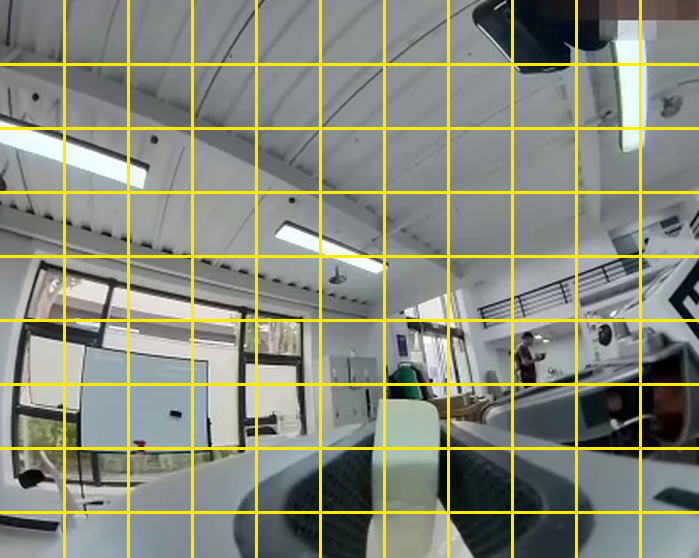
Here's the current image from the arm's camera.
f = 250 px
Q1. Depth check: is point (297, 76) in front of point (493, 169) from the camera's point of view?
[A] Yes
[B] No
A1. A

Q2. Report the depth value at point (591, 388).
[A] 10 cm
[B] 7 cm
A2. A

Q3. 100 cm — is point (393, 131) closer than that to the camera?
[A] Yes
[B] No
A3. B

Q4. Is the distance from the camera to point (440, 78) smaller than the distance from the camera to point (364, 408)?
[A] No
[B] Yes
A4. B

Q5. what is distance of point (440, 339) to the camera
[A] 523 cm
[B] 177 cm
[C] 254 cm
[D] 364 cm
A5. A

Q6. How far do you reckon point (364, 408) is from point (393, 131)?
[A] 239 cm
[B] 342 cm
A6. B

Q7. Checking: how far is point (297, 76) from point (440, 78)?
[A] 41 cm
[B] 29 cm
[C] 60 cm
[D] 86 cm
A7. D

